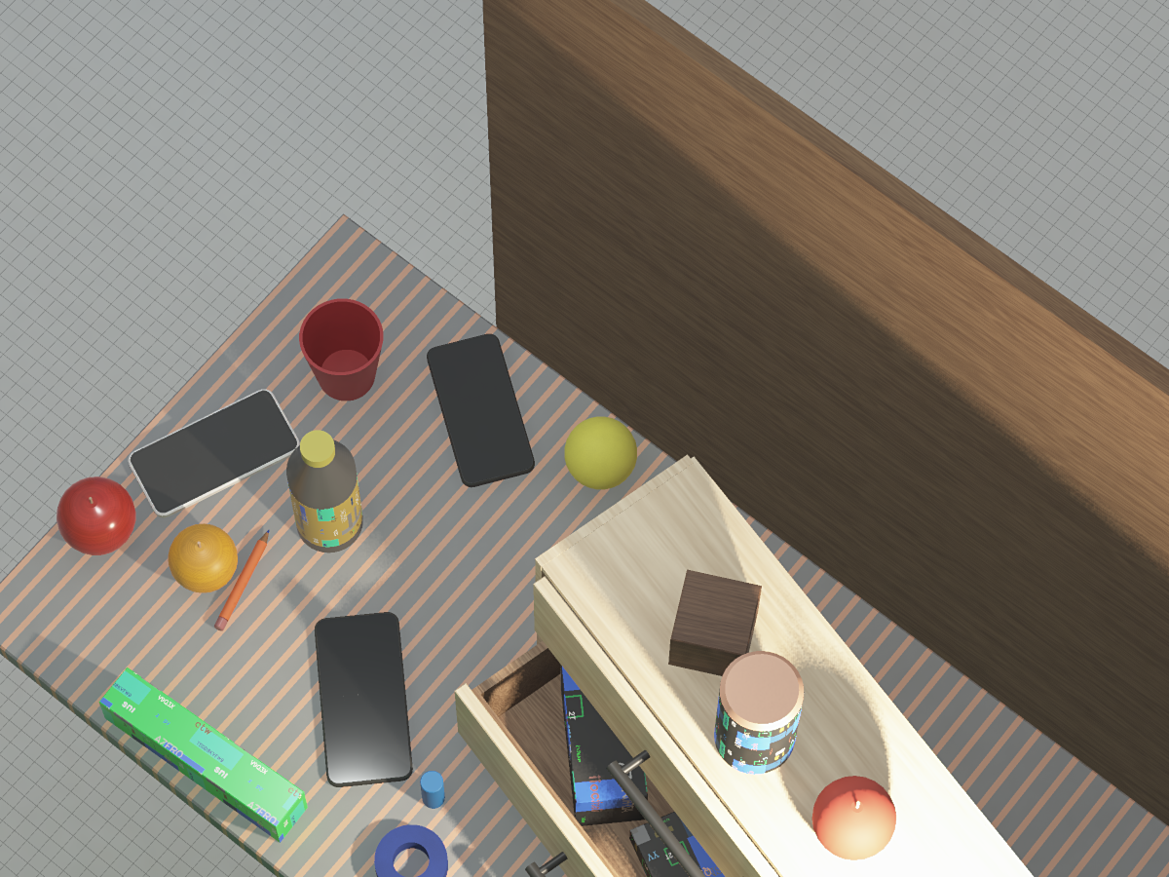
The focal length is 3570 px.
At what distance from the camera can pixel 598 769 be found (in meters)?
3.087

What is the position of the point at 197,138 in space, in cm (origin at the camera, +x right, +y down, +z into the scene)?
(-45.4, -35.1, 418.7)

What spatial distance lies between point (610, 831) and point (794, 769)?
29.3 centimetres

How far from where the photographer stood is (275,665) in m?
3.210

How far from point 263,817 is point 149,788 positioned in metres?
0.799

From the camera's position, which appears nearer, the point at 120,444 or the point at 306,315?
the point at 306,315

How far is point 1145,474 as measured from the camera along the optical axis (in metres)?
3.190

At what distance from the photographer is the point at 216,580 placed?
319.9 cm

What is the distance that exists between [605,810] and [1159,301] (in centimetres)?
128.9

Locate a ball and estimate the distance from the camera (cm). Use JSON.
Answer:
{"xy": [600, 452], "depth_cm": 322.2}

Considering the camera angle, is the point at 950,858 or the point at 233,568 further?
the point at 233,568

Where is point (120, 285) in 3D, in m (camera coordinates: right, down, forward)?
(-0.534, -0.177, 4.113)

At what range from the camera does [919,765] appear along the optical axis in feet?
9.516

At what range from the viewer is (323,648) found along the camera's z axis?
10.524ft

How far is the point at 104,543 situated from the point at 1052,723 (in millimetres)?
1142

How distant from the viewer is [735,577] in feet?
9.720

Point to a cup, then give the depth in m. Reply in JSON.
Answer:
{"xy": [342, 347], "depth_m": 3.322}

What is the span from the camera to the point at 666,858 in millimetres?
3101

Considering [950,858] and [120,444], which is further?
[120,444]
